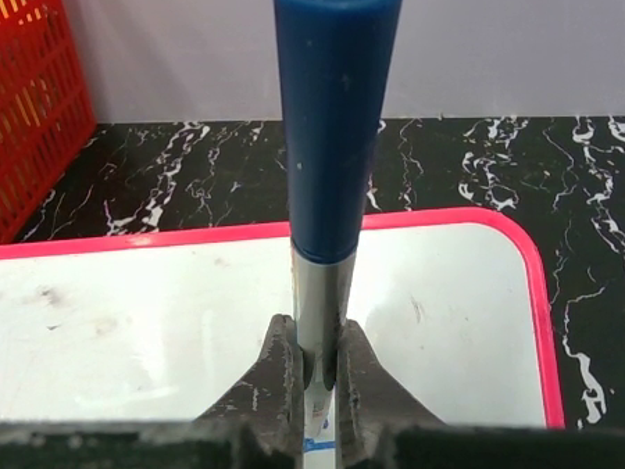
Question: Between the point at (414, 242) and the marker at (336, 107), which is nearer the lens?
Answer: The marker at (336, 107).

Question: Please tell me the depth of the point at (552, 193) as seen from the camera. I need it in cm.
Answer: 48.7 centimeters.

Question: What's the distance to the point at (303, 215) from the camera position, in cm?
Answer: 7.6 centimeters.

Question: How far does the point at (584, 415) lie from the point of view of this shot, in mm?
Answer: 323 millimeters.

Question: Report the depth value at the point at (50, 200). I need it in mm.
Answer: 576 millimeters.

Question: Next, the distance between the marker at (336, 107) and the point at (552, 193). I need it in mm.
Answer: 480 millimeters.

